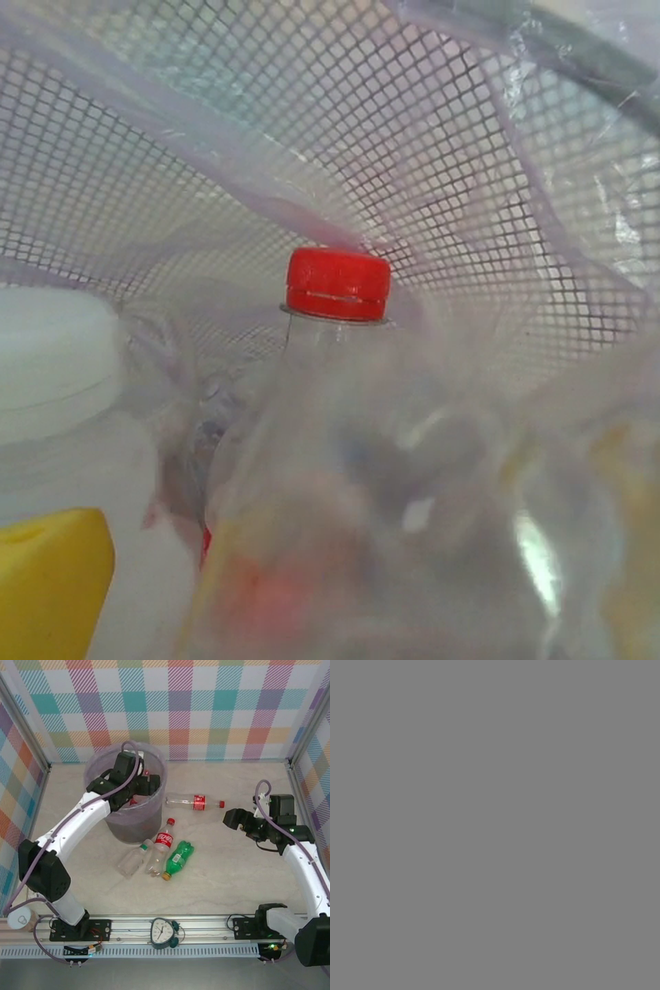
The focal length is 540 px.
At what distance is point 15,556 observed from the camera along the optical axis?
7.4 cm

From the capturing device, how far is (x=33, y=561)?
7.5cm

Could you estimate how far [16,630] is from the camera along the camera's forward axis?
7.2cm

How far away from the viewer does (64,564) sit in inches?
3.23
